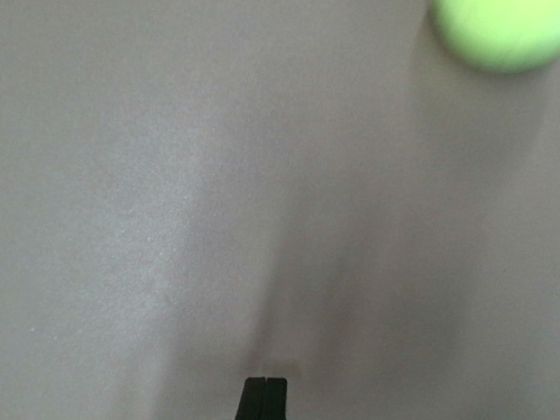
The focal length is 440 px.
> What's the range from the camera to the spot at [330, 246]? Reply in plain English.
I'd estimate 18.3 centimetres.
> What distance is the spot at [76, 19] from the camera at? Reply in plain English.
About 18.3 centimetres from the camera.
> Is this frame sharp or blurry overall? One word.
Blurry
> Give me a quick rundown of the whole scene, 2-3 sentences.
A plain greyish surface fills most of the view, with soft shadows across it and a brighter patch on the left. A bright yellow-green round object is partly cut off at the top right corner. The dark tips of the gripper show at the bottom edge, near the middle.
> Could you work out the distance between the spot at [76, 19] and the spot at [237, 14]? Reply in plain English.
Around 6.5 centimetres.
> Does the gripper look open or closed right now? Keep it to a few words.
Closed, fingertips together
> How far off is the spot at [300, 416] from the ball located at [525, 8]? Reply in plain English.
About 17.9 centimetres.
